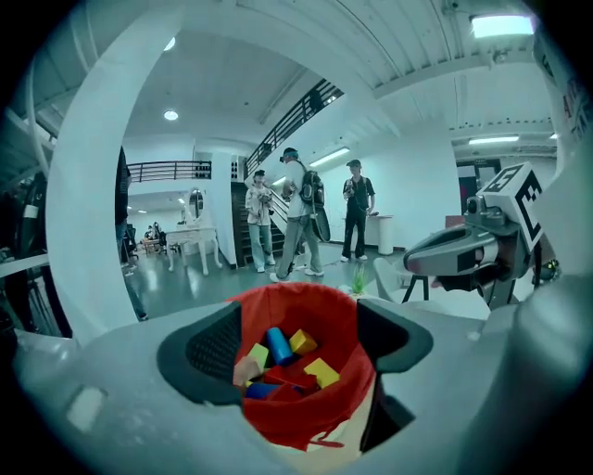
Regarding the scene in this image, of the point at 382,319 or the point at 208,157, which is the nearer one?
the point at 382,319

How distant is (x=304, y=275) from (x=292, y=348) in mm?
1848

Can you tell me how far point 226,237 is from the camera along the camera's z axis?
7.732ft

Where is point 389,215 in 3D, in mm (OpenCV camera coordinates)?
(1766, -358, 2441)

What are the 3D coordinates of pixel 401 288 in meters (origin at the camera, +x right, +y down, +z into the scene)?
(0.739, 0.390, 0.839)

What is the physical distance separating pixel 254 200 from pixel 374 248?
8.769 feet

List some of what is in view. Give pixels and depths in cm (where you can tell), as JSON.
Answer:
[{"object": "bowl", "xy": [320, 417]}, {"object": "blue cylinder", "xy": [276, 344], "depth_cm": 18.4}, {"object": "yellow block", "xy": [321, 372]}]

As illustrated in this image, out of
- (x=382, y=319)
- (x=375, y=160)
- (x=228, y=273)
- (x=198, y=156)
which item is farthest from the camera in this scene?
(x=198, y=156)

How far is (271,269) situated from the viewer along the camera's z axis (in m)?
2.228

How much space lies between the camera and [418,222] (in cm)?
221.2

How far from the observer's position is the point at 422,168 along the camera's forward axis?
199.3cm

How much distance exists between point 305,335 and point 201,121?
277.23 inches

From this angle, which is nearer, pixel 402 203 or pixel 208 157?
pixel 402 203

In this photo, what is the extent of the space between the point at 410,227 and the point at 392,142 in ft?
5.976

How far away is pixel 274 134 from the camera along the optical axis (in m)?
3.638

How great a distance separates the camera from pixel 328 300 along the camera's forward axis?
0.185 metres

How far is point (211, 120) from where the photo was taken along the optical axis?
408.5cm

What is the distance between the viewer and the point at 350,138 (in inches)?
109.49
